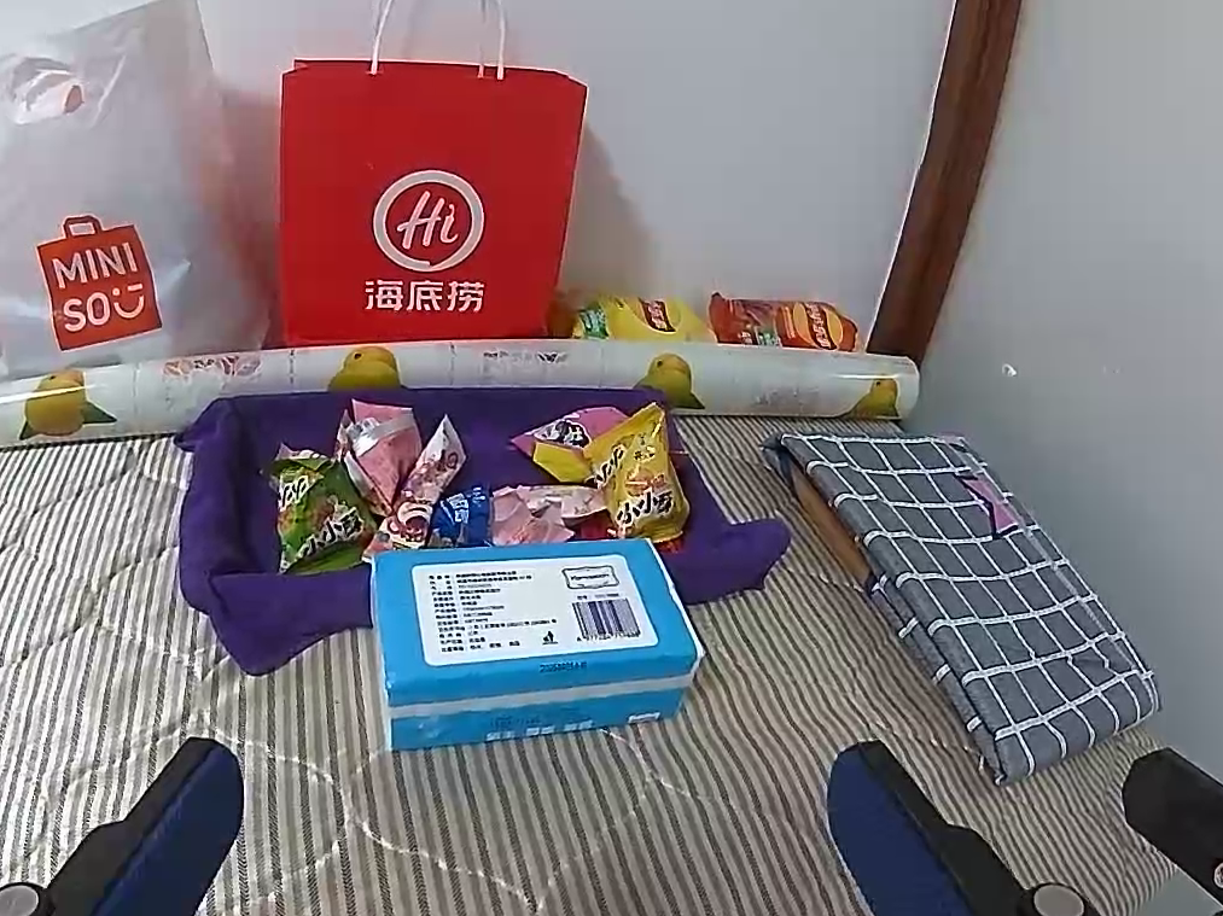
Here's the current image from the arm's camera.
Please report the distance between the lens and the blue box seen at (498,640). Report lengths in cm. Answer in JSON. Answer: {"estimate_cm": 34.6}
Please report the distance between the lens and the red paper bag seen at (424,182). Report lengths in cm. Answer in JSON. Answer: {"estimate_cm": 50.3}
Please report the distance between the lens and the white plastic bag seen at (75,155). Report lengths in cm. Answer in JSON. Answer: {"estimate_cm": 38.3}
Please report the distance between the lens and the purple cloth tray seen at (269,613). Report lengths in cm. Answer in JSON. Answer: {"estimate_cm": 38.0}
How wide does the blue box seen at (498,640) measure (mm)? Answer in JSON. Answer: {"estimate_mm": 98}
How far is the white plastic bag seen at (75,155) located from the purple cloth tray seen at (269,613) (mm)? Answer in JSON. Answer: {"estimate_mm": 347}
